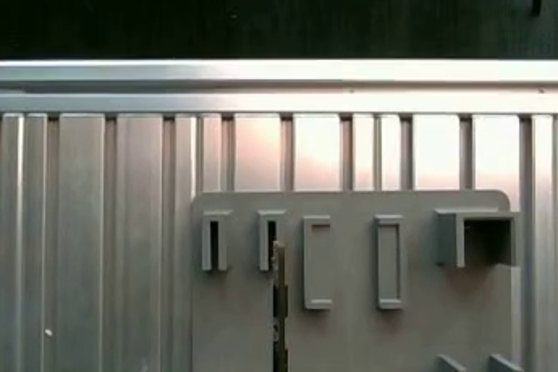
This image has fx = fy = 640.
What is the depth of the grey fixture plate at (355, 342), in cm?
41.3
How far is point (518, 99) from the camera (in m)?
0.424
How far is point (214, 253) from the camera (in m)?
0.411
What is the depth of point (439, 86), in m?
0.428
